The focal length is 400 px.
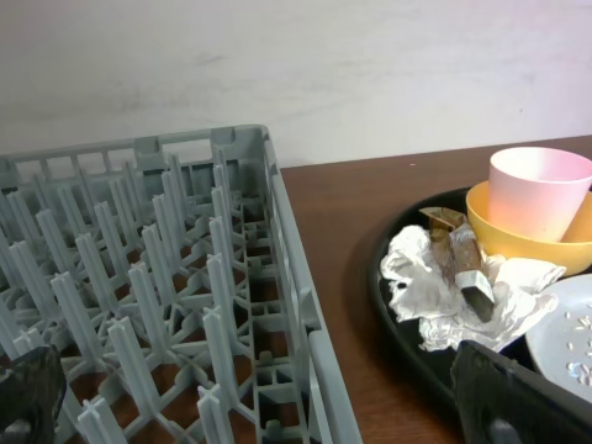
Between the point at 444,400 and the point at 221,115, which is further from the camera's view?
the point at 221,115

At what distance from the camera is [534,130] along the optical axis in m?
0.640

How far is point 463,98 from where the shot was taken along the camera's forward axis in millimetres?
602

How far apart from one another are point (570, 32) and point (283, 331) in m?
0.568

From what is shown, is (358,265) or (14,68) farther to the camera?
(14,68)

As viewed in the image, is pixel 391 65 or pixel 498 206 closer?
pixel 498 206

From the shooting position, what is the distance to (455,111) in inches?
24.08

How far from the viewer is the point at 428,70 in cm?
57.7

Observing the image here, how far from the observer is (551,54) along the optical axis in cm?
58.4

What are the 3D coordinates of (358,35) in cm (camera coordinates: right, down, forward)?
(8.2, -25.0, 54.3)

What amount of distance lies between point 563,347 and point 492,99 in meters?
0.423

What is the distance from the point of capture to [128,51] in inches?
20.55

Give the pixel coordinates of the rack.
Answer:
(112,284)

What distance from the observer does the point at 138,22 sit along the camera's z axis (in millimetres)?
507

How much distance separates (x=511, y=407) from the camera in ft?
0.255

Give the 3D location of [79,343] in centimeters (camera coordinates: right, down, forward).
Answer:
(-16.5, 9.3, 29.1)

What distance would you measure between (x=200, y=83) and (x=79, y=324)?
382 mm

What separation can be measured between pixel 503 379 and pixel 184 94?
56.0 centimetres
